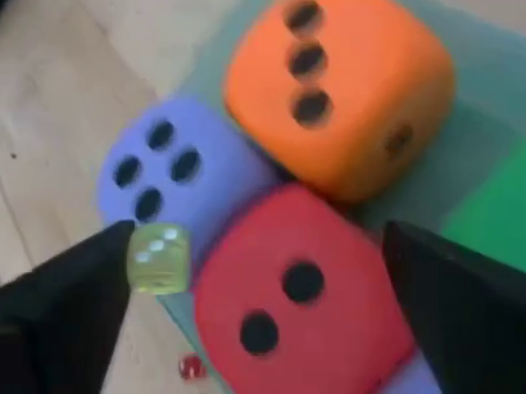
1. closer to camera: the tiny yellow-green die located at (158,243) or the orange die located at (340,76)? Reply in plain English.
Comparing the tiny yellow-green die located at (158,243) and the orange die located at (340,76), the smaller distance from the camera belongs to the tiny yellow-green die.
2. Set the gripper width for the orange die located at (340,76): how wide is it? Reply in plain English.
Side to side, the width of the orange die located at (340,76) is about 10.1 cm.
